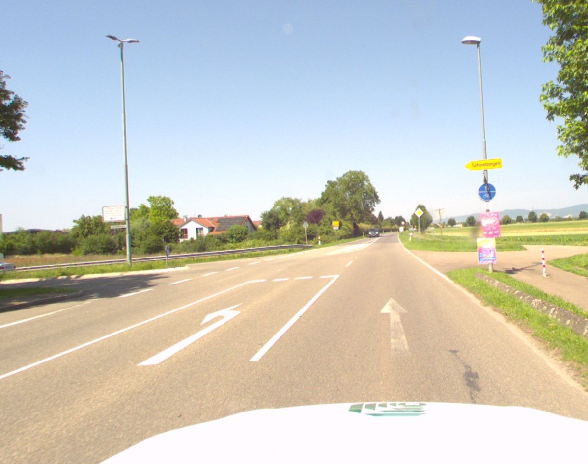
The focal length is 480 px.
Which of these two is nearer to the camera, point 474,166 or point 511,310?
point 511,310

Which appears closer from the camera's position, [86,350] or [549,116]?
[86,350]

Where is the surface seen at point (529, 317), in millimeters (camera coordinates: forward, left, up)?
(6792, -3643, -1309)

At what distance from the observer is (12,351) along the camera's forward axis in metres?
8.05

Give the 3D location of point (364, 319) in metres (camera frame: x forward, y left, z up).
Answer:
(7.75, -1.22, -1.41)

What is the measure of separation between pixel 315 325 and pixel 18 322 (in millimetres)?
7377

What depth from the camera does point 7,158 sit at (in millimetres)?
21279

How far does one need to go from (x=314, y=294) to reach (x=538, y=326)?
5910 mm

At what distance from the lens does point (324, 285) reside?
1289cm

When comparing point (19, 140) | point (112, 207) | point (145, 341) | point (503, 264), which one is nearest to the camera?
point (145, 341)

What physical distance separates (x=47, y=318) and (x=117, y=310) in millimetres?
1428

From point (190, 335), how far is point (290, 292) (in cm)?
490

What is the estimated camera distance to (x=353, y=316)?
8107 millimetres

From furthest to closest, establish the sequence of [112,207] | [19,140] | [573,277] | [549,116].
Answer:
1. [112,207]
2. [19,140]
3. [573,277]
4. [549,116]

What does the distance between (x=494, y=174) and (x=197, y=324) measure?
36.1 feet

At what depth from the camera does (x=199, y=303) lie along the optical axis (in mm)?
11548

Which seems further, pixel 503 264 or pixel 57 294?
pixel 503 264

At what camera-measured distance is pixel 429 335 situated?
6.33 meters

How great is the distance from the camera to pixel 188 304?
11661 millimetres

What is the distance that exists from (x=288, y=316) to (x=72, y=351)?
10.5 ft

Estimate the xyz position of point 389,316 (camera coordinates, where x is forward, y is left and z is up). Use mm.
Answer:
(7892, -1677, -1402)

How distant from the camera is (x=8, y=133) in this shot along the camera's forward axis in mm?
21860

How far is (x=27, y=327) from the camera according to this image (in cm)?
1079
